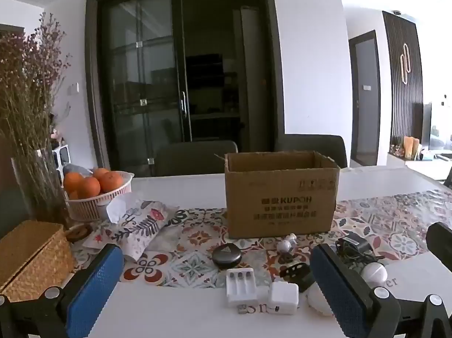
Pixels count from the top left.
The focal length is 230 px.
Query: Where in the image can you see a round black case?
Result: (226,256)
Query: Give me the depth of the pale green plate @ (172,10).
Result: No pale green plate in this image.
Query: Locate a white battery charger and estimate the distance from the camera (cm).
Result: (240,287), 33.7 cm
